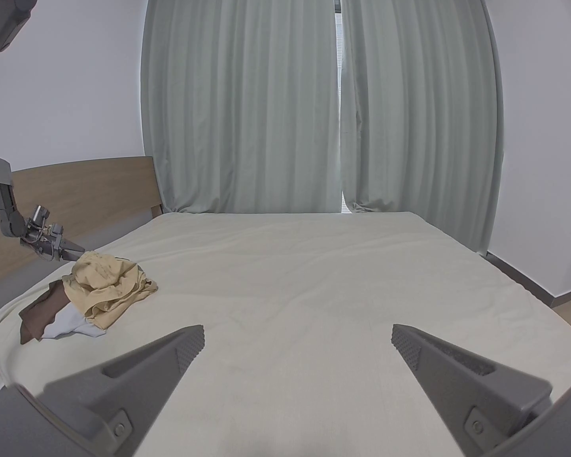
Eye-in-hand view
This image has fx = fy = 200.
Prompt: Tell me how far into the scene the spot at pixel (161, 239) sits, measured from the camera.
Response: About 1.03 metres.

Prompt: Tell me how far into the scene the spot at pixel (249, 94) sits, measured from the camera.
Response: About 1.24 metres.

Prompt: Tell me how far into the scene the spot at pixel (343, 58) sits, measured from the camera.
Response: About 1.09 metres.

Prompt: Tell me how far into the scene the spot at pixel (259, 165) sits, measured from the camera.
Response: About 1.43 metres.

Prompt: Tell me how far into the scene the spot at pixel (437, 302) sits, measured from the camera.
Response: About 0.46 metres.

